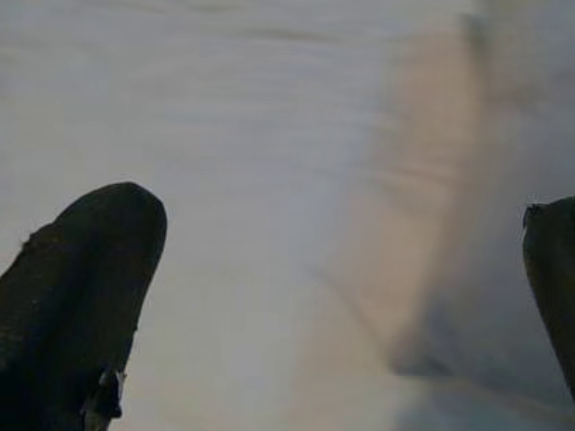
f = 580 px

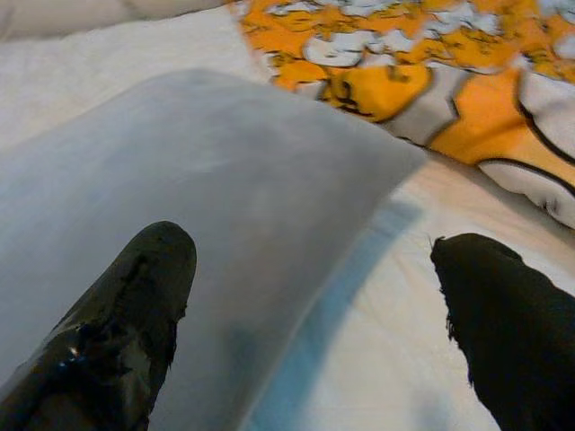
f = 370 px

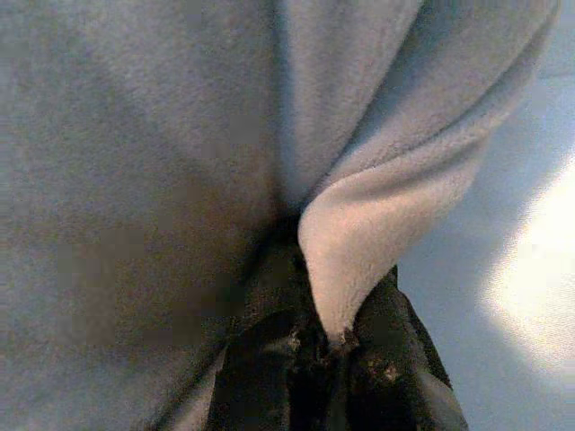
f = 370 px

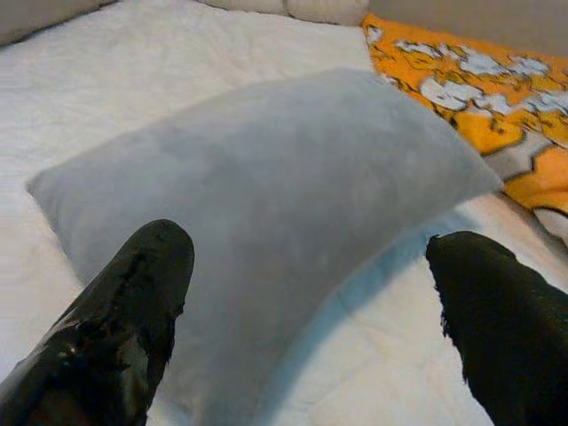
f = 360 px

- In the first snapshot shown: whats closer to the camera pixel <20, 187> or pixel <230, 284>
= pixel <230, 284>
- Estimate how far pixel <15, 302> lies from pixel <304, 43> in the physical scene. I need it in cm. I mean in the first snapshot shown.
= 54.4
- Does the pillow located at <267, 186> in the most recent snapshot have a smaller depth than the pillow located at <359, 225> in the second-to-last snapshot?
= No
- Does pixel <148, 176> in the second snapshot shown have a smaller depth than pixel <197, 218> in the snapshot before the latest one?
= No
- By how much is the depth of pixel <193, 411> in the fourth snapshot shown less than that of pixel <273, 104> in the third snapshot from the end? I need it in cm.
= 5.0
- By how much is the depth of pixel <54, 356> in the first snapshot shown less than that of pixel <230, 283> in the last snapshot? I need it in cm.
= 14.9
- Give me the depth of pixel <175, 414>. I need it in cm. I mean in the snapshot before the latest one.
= 7.2
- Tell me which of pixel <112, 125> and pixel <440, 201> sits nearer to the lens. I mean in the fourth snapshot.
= pixel <440, 201>
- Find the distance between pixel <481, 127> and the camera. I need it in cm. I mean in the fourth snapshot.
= 53.4
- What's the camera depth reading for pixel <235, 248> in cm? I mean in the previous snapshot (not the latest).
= 7.6
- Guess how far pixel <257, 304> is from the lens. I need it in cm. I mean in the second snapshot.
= 16.8
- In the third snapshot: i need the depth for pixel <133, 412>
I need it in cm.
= 7.0
